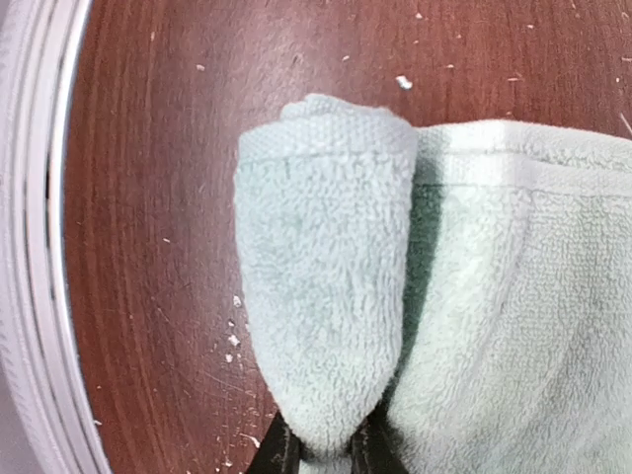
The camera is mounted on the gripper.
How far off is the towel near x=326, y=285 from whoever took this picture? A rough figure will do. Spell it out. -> six centimetres
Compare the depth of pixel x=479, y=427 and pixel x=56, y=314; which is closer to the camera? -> pixel x=479, y=427
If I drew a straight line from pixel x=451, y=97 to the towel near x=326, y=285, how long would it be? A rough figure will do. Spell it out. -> seven centimetres
